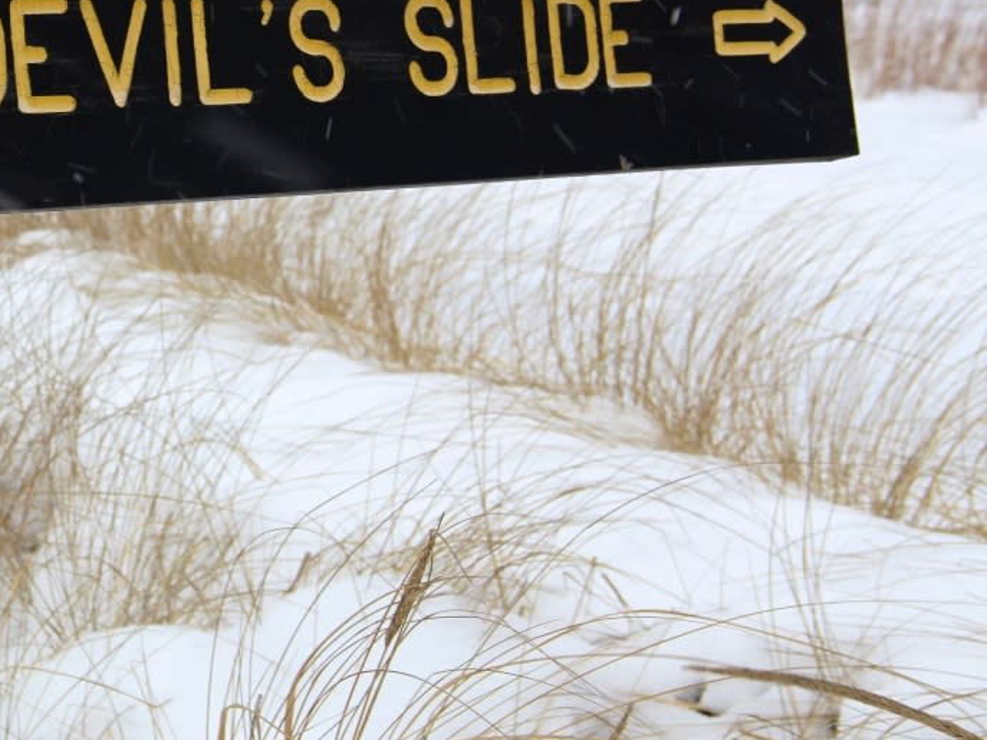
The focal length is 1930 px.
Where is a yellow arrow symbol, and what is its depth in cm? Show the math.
Location: (756, 20)
Edges: (713, 32), (806, 30)
Apparent size = sqrt((806 - 713)**2 + (32 - 30)**2) = 93 px
Actual size ~ 5.8 cm
Depth = focal length * actual size / apparent size = 1930 * 5.8 / 93 = 120.4 cm
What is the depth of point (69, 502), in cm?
135.8
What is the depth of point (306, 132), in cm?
109.3
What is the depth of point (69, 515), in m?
1.367
